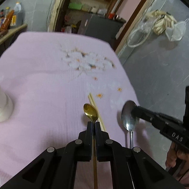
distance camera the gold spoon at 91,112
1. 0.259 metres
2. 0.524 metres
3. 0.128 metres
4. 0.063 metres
3
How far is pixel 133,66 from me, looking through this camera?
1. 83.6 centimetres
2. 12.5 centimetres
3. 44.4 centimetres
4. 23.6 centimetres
1
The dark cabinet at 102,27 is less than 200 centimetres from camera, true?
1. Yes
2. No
1
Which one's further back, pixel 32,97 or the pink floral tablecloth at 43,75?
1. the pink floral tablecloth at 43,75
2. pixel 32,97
1
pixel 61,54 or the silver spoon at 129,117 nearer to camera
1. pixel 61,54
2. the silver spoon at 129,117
2
